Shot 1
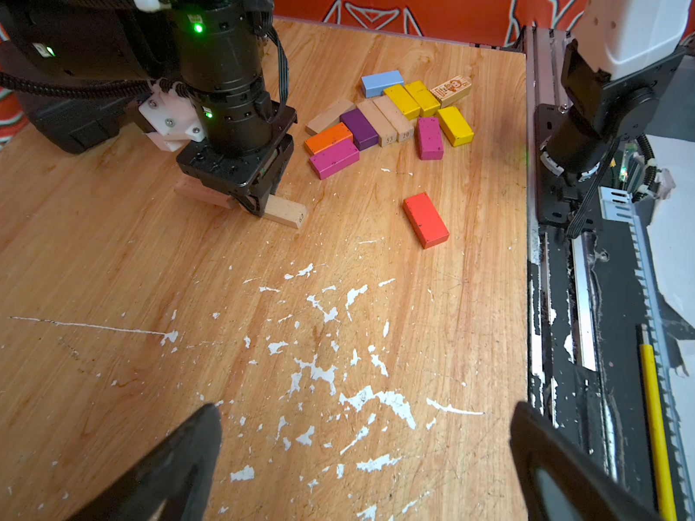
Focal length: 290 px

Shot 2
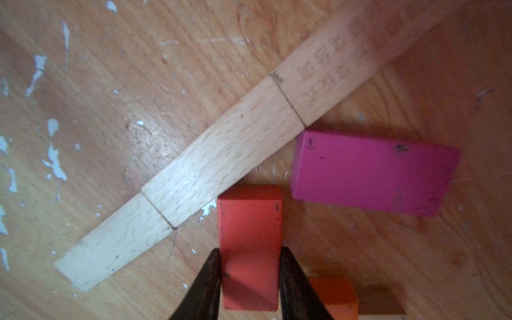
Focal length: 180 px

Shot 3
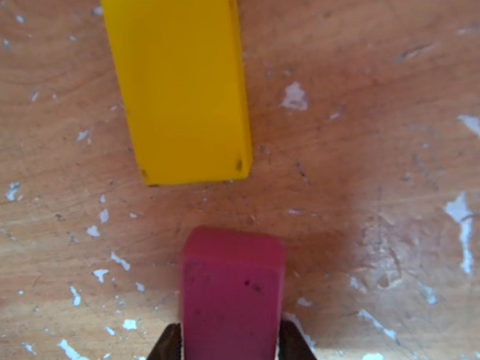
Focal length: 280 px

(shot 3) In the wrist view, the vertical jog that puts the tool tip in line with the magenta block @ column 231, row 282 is 0.030 m up.
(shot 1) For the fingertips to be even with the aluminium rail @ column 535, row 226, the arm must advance 0.264 m.
